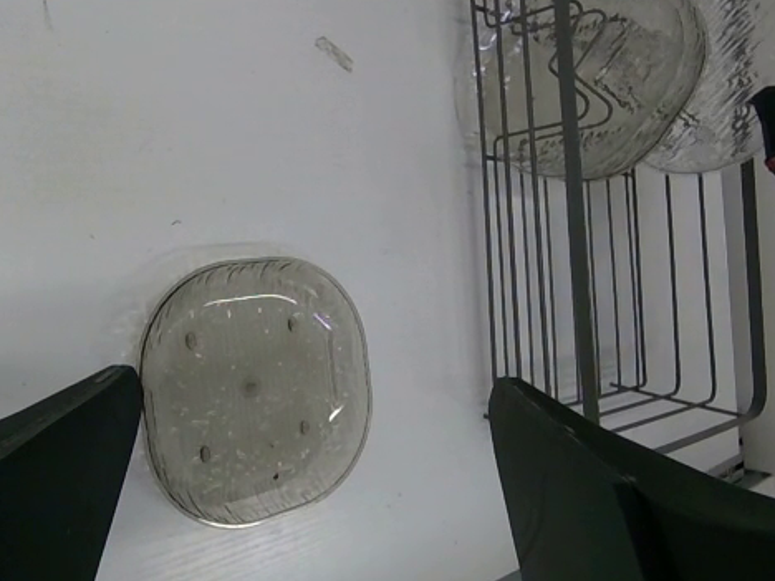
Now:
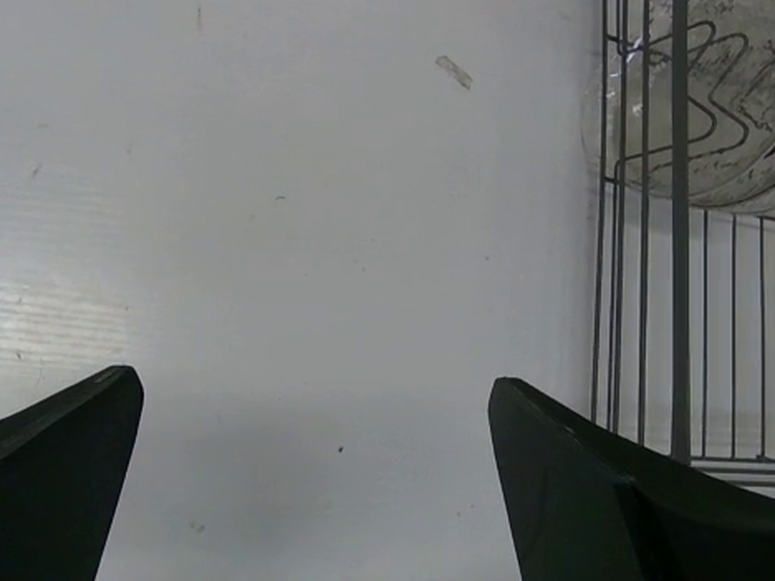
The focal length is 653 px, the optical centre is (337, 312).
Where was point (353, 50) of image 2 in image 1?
[229, 38]
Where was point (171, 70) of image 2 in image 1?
[22, 83]
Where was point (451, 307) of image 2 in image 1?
[361, 308]
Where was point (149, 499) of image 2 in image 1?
out of view
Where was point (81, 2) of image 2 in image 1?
out of view
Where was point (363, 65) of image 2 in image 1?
[242, 55]
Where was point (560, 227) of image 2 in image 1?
[448, 207]
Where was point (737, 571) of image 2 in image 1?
on the gripper
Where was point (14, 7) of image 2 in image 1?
out of view
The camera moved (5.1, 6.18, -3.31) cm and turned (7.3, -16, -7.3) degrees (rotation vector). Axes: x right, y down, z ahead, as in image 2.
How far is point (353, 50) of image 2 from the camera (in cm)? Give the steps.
In image 1: (229, 38)
Lens distortion: small
Without the rotation = (229, 38) rotated by (-7.3, 16, 7.3) degrees = (442, 132)
Disparity in x = 442 − 353 = 89 px
Pixels from centre = 442 − 337 = 105 px
Depth = (focal length × move right − pixels from centre × move ahead) / disparity = (653 × 5.1 − 105 × (-3.31)) / 89 = (3330.3 − (-347.55)) / 89 = 3677.85 / 89 = 41.3 cm
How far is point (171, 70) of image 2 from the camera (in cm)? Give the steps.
In image 1: (22, 83)
Lens distortion: small
Without the rotation = (22, 83) rotated by (-7.3, 16, 7.3) degrees = (254, 165)
Disparity in y = 165 − 70 = 95 px
Pixels from centre = 165 − 312 = -147 px
Depth = (focal length × move down − pixels from centre × move ahead) / disparity = (653 × 6.18 − (-147) × (-3.31)) / 95 = (4035.54 − 486.57) / 95 = 3548.97 / 95 = 37.4 cm
